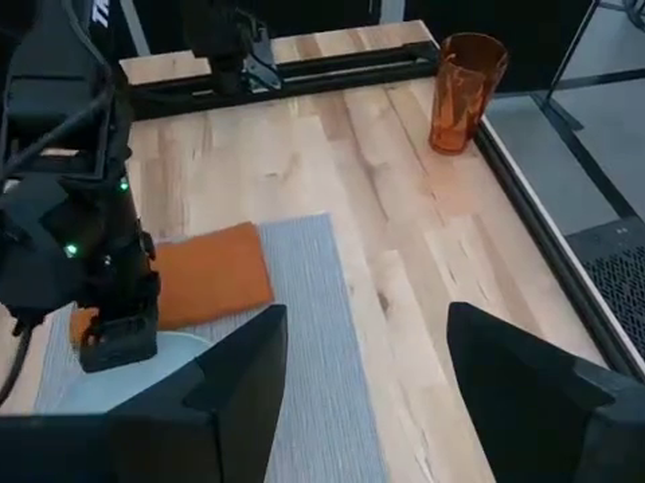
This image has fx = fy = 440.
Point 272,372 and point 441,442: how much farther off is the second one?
0.357 metres more distance.
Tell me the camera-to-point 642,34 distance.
About 2.393 metres.
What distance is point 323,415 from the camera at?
About 0.459 metres.
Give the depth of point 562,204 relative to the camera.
Estimated at 1.676 metres.
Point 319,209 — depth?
Looks like 0.620 metres.
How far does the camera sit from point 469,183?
It's about 0.647 metres away.
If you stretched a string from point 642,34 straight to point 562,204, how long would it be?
roughly 1.506 metres
